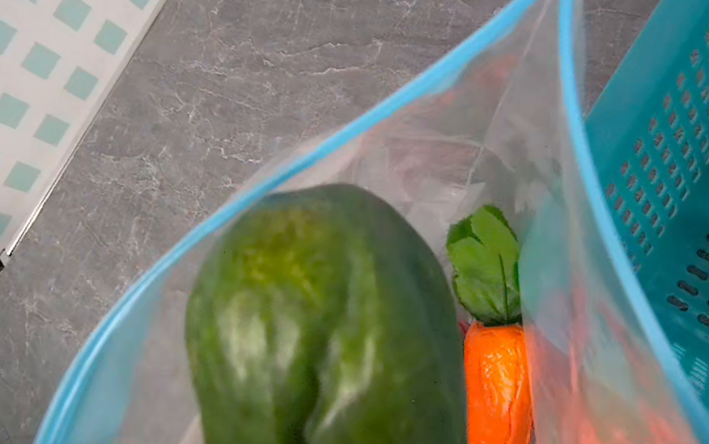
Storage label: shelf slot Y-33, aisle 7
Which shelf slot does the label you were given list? The label lists shelf slot Y-33.
What's the depth to the green pepper near x=320, y=323, in millimeters? Use a full sentence. The estimated depth of the green pepper near x=320, y=323 from the camera is 67 mm.
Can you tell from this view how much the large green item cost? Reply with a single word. No
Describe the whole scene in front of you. I'm looking into an open, clear bag with a blue rim, which holds a large, glossy green vegetable that looks like a pepper and an orange carrot-like item with a leafy green top. The bag is on a grey, stone-patterned surface. A teal perforated basket is on the right, and something white with pale green squares is in the upper left.
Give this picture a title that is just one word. Vegetables
